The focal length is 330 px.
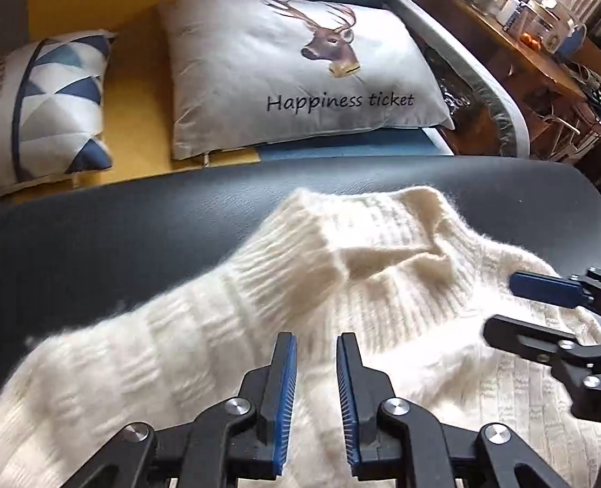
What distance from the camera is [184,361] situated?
13.2 cm

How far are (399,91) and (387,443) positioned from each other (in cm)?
57.2

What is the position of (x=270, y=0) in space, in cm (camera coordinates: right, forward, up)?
(-5.7, 45.6, 41.8)

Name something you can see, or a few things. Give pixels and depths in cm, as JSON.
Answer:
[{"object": "cluttered wooden table", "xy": [540, 38], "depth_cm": 76.8}, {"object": "cream knitted sweater", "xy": [215, 352], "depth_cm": 13.6}, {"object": "deer pillow", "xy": [302, 71], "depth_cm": 44.5}]

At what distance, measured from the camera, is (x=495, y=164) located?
308mm

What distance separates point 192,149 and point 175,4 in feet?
0.968

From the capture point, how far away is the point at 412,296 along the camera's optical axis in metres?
0.170

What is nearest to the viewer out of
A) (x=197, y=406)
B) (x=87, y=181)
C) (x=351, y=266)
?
(x=197, y=406)

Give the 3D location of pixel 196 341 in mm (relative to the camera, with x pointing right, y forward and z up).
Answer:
(-46, 137, -43)

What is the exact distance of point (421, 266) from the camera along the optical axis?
179mm

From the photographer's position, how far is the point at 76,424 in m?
0.106

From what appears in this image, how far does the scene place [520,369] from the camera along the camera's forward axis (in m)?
0.160

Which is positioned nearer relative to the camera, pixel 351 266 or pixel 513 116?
pixel 351 266

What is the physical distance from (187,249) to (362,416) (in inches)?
5.09

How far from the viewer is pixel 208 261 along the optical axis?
171 mm

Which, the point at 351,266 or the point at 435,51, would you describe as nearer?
the point at 351,266

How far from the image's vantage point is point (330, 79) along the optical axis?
0.464 m

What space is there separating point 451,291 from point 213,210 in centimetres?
14.6
